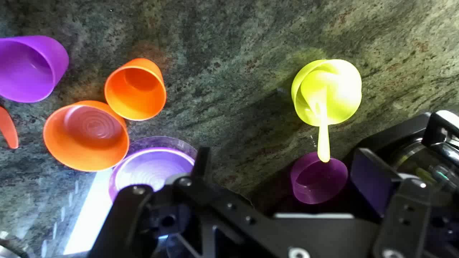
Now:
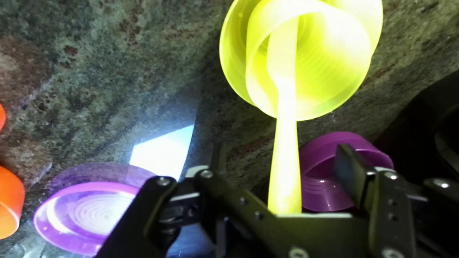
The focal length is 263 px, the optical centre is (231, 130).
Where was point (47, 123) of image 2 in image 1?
[173, 99]
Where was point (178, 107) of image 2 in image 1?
[248, 112]
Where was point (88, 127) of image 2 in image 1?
[194, 109]
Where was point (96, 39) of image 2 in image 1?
[232, 64]
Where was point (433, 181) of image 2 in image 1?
on the gripper
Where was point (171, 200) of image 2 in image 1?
on the gripper
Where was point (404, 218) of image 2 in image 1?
on the gripper
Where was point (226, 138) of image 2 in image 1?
[262, 139]
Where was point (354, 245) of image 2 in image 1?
on the gripper
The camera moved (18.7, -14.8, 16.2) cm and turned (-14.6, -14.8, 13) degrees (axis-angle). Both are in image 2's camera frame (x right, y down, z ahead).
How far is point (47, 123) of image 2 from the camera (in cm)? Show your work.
Match in image 1: (173, 99)
Lens distortion: small
Corrected for the turn = (173, 99) rotated by (14.6, 14.8, -13) degrees = (227, 36)
Disparity in x = 227 - 47 = 180 px
Pixels from centre = 227 - 231 = -4 px
Depth = (focal length · move right - pixels from centre · move ahead) / disparity = (263 · 18.7 - (-4) · 16.2) / 180 = (4918.1 - (-64.8)) / 180 = 4982.9 / 180 = 27.7 cm
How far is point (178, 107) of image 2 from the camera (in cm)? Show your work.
Match in image 1: (248, 112)
Lens distortion: small
Corrected for the turn = (248, 112) rotated by (14.6, 14.8, -13) degrees = (308, 27)
Disparity in x = 308 - 178 = 130 px
Pixels from centre = 308 - 231 = 77 px
Depth = (focal length · move right - pixels from centre · move ahead) / disparity = (263 · 18.7 - 77 · 16.2) / 130 = (4918.1 - 1247.4) / 130 = 3670.7 / 130 = 28.2 cm
